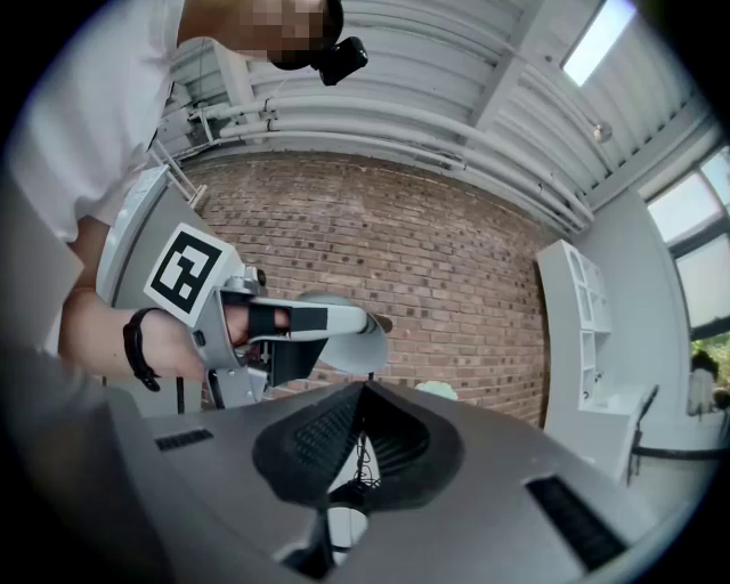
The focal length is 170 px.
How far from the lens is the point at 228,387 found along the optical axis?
0.11m

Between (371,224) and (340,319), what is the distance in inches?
37.09

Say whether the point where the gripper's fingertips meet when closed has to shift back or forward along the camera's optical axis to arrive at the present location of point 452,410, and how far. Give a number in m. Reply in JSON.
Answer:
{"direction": "back", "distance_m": 0.043}

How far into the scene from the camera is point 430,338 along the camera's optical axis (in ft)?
2.75

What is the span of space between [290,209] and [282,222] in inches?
4.39

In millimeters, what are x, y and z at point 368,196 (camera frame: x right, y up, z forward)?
(12, 621, 1056)

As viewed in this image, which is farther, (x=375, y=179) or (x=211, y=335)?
(x=375, y=179)

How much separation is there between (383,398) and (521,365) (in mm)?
1339

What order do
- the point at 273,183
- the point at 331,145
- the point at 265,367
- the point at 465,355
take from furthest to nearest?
the point at 331,145 > the point at 273,183 > the point at 465,355 > the point at 265,367

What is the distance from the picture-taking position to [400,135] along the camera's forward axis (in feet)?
3.21

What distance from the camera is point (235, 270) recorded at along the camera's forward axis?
0.400 ft

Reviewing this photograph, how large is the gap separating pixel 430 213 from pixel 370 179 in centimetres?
49.5

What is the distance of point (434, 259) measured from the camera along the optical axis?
975mm

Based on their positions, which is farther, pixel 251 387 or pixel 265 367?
pixel 265 367

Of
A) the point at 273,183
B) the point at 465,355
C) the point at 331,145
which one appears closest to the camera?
the point at 465,355

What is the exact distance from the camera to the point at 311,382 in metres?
0.71

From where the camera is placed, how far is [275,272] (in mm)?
835

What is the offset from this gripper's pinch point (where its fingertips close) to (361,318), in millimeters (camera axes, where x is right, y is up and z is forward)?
(1, 26, 55)

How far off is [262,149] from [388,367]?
1954mm

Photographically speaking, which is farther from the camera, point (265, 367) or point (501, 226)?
point (501, 226)

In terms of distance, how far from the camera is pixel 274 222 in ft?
3.02

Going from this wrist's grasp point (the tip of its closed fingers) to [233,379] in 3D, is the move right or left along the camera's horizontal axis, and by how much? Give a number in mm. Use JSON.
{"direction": "left", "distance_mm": 101}

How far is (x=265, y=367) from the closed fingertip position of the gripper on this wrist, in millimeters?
94

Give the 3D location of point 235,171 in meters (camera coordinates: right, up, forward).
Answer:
(-1.082, 0.980, 1.042)

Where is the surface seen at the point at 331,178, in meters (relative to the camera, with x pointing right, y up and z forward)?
(-0.252, 0.790, 1.075)

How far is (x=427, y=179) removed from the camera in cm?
120.7

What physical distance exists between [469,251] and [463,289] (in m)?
0.29
